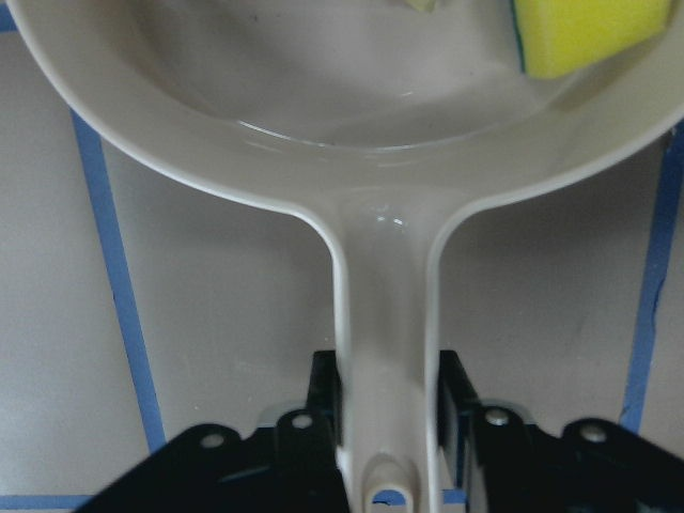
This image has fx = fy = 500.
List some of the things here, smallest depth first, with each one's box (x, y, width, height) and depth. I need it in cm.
- yellow sponge: [513, 0, 158, 78], 15.4 cm
- blue tape: [0, 4, 17, 29], 18.9 cm
- blue tape: [72, 112, 94, 340], 20.4 cm
- blue tape: [620, 122, 64, 311], 21.0 cm

